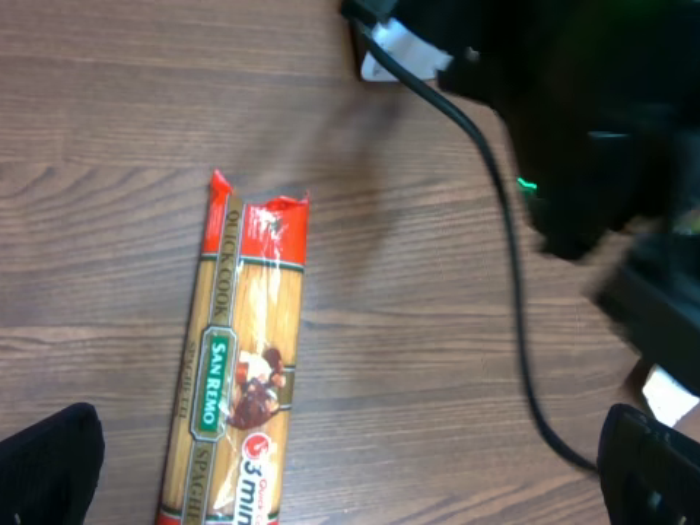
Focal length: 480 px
**checking depth order, the surface at (331, 180) or the surface at (38, 343) nearer the camera?**
the surface at (38, 343)

**How far back is the surface at (35, 54) relative to the surface at (521, 107), as seen by the camera?**
6.9 inches

**Report the depth difference of the surface at (407, 336) with respect to the surface at (51, 448).**
13.3 inches

**the depth at the surface at (232, 185)?**
15.5 inches

**Distance from the surface at (232, 185) to the surface at (38, 343)?**
7.3 inches

**If you stretched a string from the surface at (51, 448) straight to the surface at (35, 54), how long would it be?**
15.9 inches

**what's the real distance the surface at (521, 107) to the surface at (407, 336)**
10.1 inches

